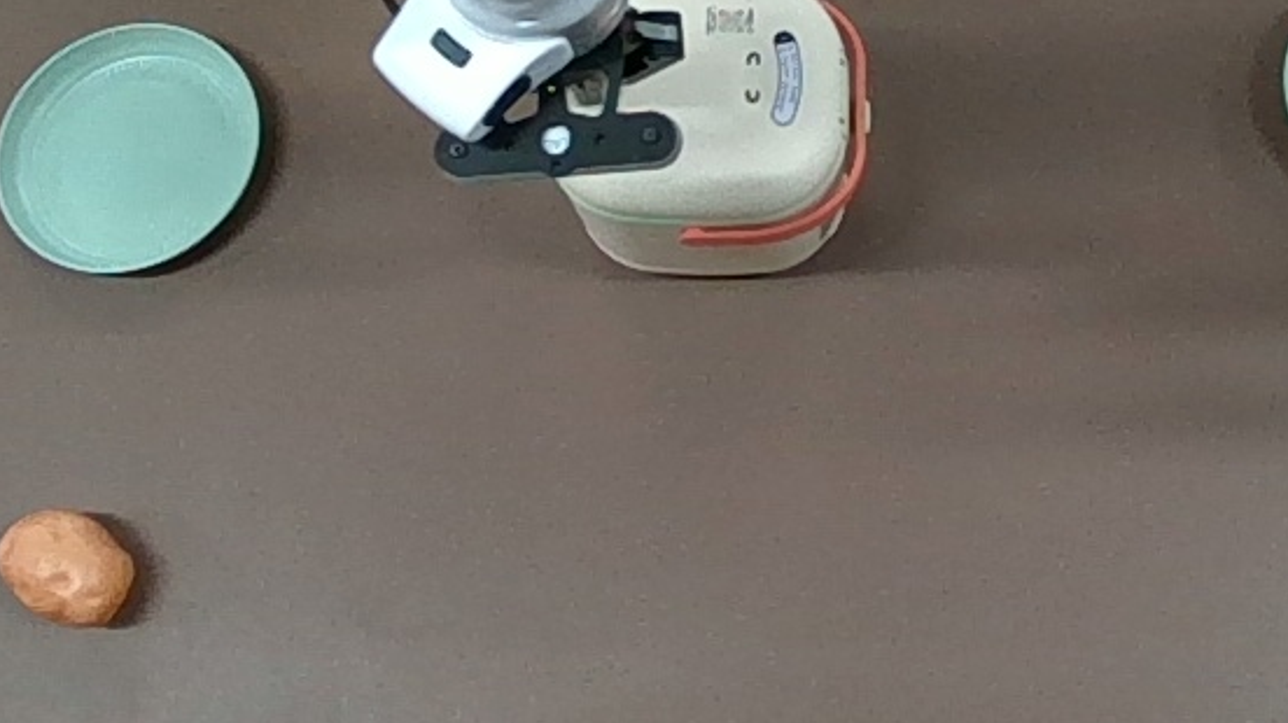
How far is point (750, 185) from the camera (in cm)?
93.5
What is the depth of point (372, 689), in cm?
102.4
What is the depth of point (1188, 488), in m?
1.052
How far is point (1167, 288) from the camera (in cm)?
110.0
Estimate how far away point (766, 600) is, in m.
1.036
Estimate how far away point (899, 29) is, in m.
1.183
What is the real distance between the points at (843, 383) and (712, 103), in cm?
24.9
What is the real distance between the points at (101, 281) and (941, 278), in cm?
61.2
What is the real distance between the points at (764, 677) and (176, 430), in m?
0.447
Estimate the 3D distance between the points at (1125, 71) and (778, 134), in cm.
34.7
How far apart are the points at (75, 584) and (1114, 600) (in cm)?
68.1
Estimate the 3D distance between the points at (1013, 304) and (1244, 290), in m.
0.166
